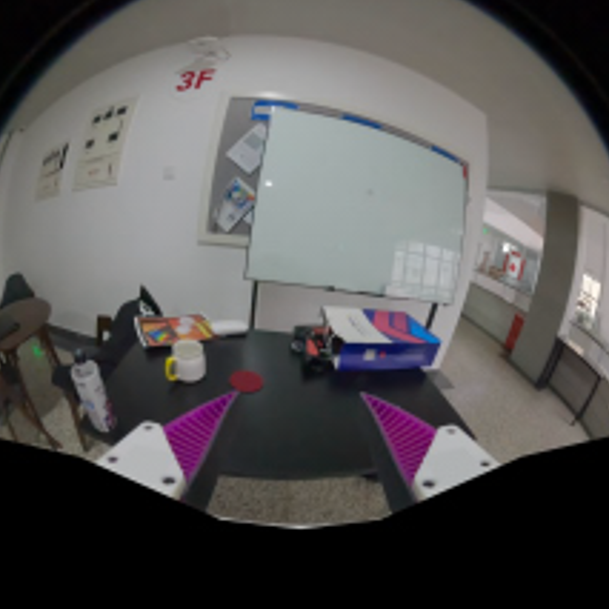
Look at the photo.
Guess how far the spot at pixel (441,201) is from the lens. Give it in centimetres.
around 116.6 centimetres
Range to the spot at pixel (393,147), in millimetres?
around 1058 millimetres
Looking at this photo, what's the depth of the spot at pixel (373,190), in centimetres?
around 110.6 centimetres
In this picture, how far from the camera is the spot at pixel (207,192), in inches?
around 52.5 inches
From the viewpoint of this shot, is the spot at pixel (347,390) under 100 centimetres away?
yes
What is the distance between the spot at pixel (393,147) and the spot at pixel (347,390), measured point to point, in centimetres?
around 118.4 centimetres
